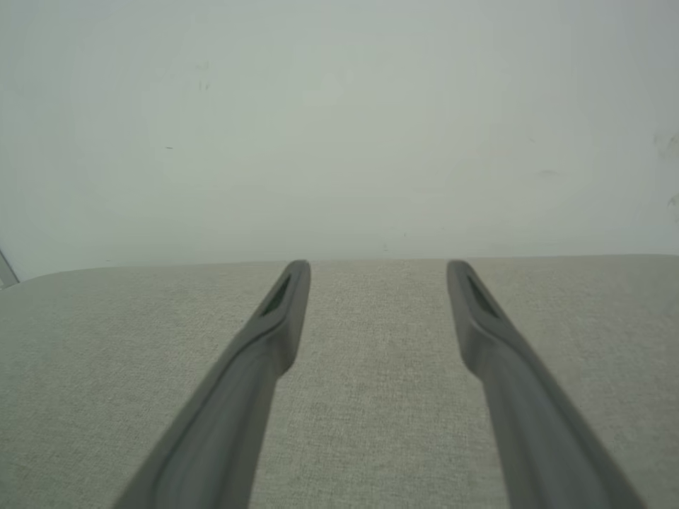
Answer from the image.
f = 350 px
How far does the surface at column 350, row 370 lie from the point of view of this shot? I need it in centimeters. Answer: 28 centimetres
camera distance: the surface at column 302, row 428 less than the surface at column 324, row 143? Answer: Yes
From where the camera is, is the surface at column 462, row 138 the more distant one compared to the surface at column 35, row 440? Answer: Yes
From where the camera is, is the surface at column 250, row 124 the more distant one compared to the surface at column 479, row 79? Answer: Yes
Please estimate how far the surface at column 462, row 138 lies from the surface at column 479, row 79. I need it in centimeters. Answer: 9 centimetres
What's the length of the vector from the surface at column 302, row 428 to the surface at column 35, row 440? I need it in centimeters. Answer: 21 centimetres
